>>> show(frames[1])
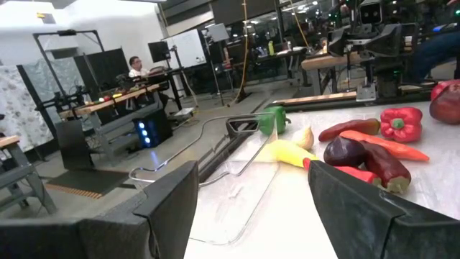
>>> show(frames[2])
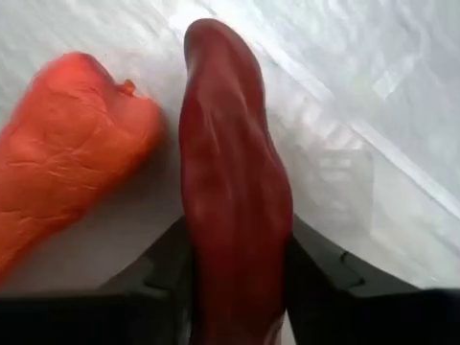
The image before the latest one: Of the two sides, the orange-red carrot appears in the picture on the right.
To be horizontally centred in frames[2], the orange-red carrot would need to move right.
